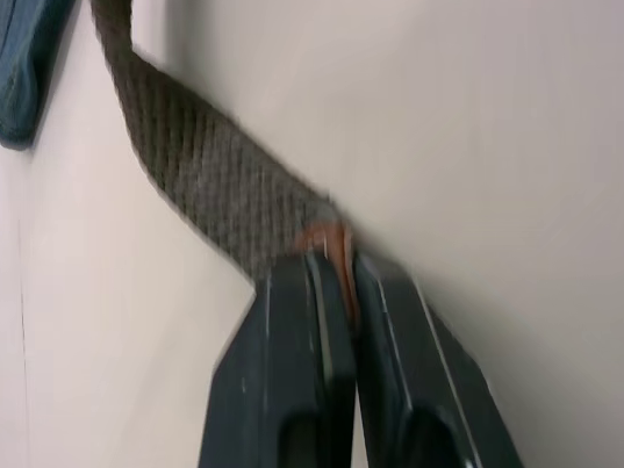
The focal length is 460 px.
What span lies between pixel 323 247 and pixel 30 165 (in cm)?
26.7

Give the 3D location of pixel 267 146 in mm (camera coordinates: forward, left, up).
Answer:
(123, 12, 24)

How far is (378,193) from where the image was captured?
0.10 metres

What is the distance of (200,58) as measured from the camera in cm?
14.7

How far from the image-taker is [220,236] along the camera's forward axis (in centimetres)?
11.7

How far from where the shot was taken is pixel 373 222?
0.10 metres

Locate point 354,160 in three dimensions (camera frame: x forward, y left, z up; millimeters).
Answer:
(104, -10, 17)

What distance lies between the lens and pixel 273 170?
113 millimetres

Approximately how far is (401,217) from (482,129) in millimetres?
24

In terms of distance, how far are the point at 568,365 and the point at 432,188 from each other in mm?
40

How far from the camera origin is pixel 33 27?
0.24 metres

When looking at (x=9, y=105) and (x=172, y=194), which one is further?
(x=9, y=105)

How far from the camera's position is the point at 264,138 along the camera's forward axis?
12.5 cm

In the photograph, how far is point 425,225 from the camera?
93 mm

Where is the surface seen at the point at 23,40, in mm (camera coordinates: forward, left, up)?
(255, 163, 110)

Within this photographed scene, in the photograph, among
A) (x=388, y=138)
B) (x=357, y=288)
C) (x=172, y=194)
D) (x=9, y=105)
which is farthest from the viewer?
(x=9, y=105)

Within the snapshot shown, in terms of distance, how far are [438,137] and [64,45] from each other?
23.6 centimetres

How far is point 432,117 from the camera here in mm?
91

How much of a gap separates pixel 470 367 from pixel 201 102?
0.10m

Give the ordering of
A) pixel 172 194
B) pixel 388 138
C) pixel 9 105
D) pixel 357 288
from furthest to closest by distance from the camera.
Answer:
1. pixel 9 105
2. pixel 172 194
3. pixel 388 138
4. pixel 357 288

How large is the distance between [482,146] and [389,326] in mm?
42

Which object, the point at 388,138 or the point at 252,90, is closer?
the point at 388,138

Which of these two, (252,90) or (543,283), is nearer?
(543,283)
